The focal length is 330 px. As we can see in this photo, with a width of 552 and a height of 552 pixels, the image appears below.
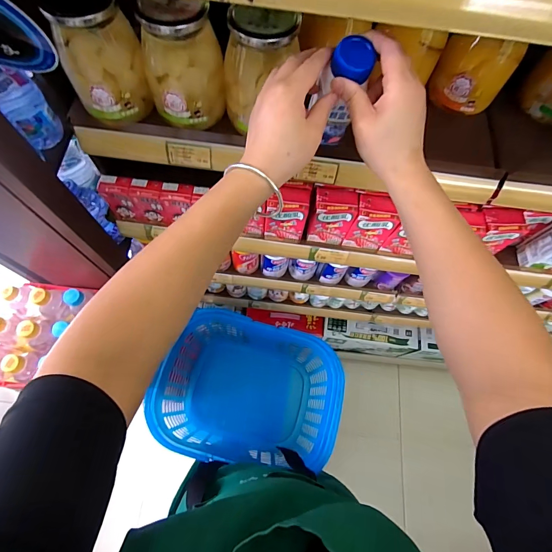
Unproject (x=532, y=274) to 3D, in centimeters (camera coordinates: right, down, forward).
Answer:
(47.1, -0.2, 60.9)

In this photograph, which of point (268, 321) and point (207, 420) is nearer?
point (207, 420)

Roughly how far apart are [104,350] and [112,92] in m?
0.333

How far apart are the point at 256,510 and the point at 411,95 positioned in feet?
1.245

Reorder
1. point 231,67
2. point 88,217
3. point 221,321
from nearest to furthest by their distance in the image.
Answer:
point 231,67 → point 88,217 → point 221,321

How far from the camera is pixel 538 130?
514mm

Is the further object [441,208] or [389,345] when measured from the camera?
[389,345]

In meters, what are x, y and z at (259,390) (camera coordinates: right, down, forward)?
(-0.049, 0.341, 0.988)

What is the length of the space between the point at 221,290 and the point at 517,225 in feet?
2.303

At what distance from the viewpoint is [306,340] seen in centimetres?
82.8

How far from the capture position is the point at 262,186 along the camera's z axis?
31.2 cm

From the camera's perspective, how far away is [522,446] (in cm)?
27.4

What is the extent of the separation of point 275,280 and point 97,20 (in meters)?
0.577

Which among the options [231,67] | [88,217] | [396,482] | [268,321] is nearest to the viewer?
[231,67]

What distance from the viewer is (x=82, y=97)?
0.431 m

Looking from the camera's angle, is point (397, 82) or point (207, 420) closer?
point (397, 82)

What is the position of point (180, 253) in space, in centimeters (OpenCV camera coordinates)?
(-8.4, -2.0, 29.1)

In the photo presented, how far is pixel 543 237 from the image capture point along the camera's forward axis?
1.828ft

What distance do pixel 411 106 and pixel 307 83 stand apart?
0.315ft

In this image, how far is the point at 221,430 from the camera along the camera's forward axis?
939mm

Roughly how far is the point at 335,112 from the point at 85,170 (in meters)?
0.560

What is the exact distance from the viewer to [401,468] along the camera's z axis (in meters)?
1.354

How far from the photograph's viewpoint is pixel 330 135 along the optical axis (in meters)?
0.413
